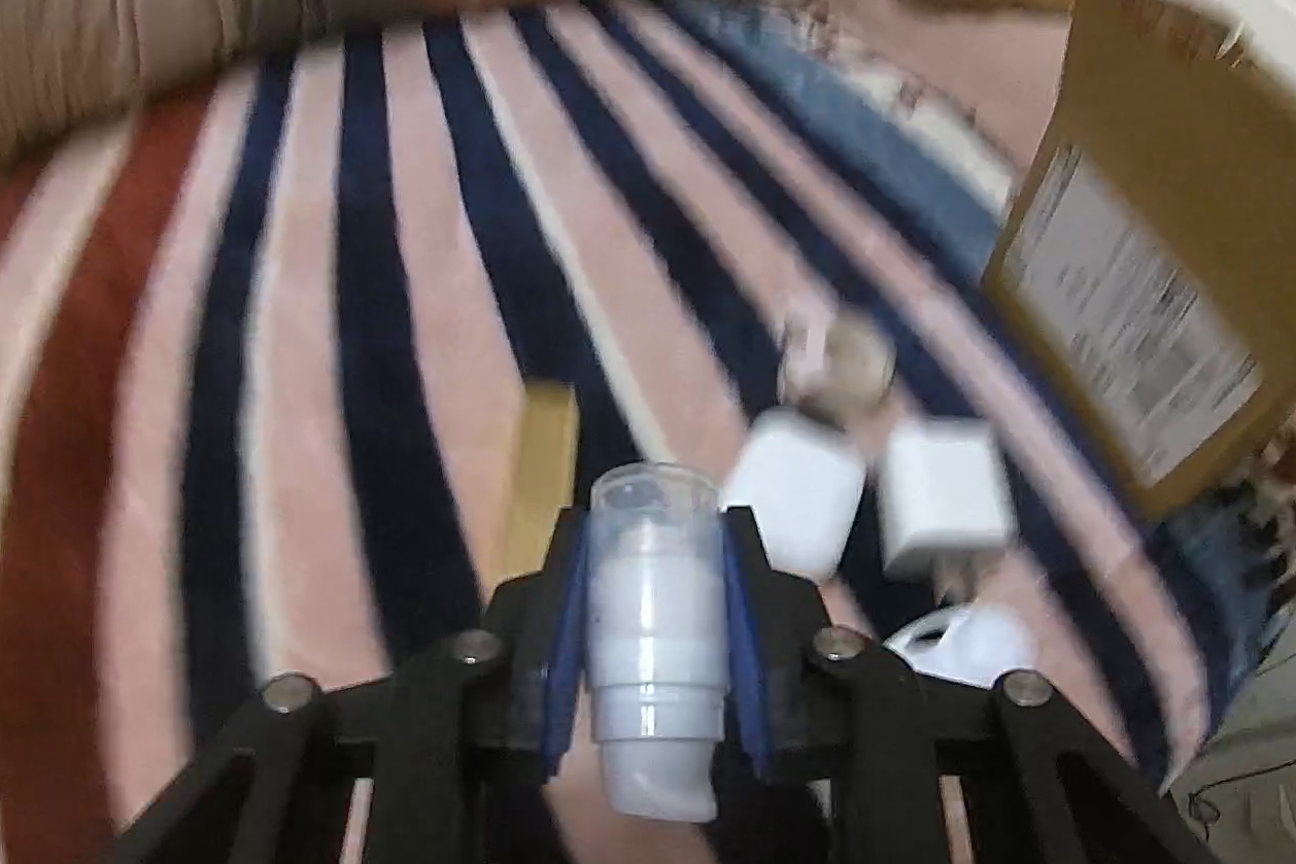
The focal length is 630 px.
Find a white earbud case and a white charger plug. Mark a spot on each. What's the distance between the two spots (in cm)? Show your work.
White earbud case: at (792, 505), depth ~ 18.8 cm
White charger plug: at (947, 505), depth ~ 18.2 cm
Offset across the image ~ 5.0 cm
Depth offset = 18.8 - 18.2 = 0.6 cm
Straight-line distance = sqrt(offset across the image**2 + depth offset**2) = sqrt(5.0**2 + 0.6**2) = 5.0 cm
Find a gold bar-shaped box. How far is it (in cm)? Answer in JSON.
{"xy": [538, 469], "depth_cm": 18.9}
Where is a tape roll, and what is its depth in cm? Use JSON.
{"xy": [849, 366], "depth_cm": 23.4}
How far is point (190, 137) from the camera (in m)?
0.33
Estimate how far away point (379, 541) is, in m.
0.18
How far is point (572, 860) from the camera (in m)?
0.12
